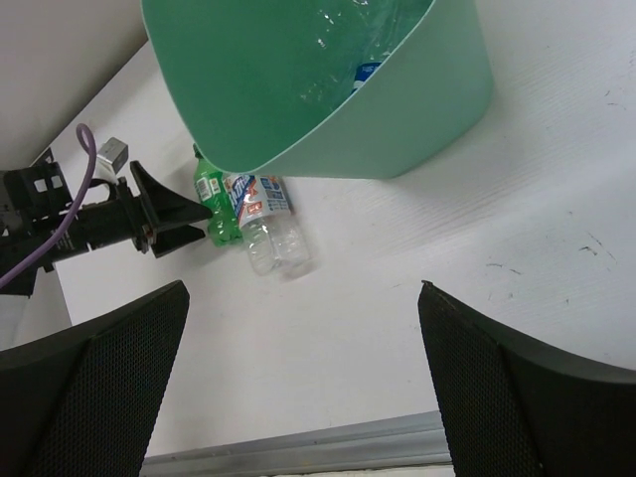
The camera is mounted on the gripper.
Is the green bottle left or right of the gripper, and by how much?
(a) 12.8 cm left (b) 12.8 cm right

(a) 12.8 cm left

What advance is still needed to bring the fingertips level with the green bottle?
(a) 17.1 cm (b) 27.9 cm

(b) 27.9 cm

